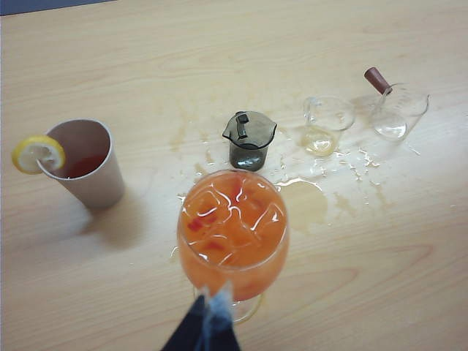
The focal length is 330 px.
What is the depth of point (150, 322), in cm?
34.7
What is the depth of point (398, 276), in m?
0.384
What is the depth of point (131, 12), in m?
0.601
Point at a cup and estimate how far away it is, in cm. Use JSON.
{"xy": [90, 175], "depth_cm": 32.7}
